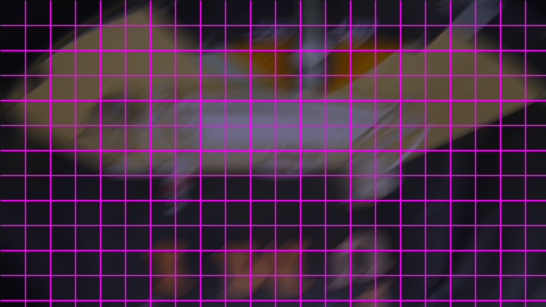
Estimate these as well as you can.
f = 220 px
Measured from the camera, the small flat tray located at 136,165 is 664 mm away.
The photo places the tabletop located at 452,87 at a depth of 299 mm.
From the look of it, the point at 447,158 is 877 mm from the camera.
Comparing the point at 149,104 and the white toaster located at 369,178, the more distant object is the white toaster located at 369,178.
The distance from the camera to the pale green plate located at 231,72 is 268 mm.
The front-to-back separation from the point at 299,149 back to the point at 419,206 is 294 mm.
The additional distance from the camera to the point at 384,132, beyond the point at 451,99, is 160 mm.
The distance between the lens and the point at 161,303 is 663 mm.
